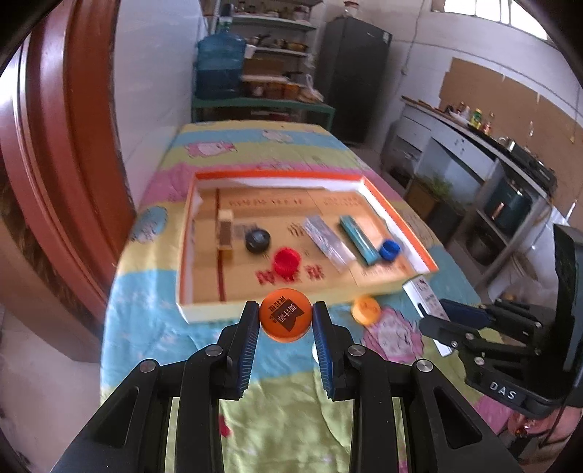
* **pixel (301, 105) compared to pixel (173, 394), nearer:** pixel (173, 394)
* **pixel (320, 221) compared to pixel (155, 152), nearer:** pixel (320, 221)
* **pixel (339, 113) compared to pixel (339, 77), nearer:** pixel (339, 77)
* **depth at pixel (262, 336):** 19 centimeters
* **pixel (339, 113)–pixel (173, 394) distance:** 251 centimeters
